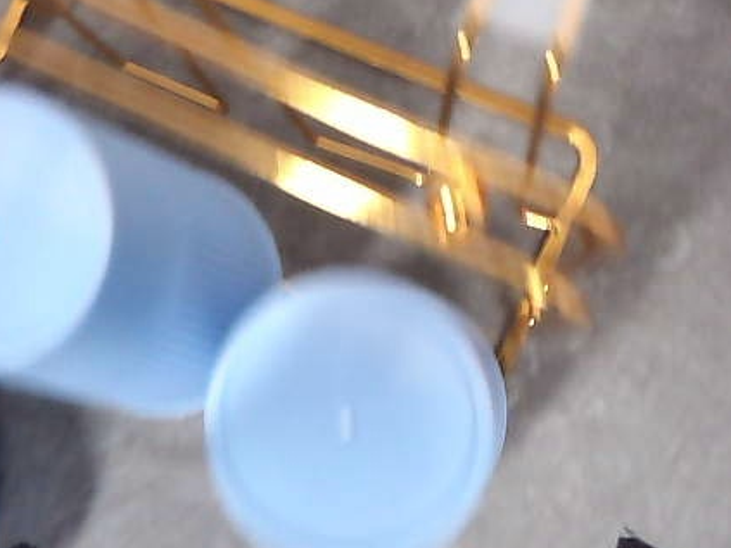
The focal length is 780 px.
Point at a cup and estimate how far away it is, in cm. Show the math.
Pixel: (356, 400)
Endpoints: (218, 364), (482, 489)
Size in the image = √((482 - 218)² + (489 - 364)²) = 292 px
Real size ≈ 5.6 cm
Distance = focal length × real size / size in the image = 780 × 5.6 / 292 = 15.0 cm
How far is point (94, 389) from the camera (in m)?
0.20
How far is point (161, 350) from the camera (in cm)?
19.4
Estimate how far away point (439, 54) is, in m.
0.28
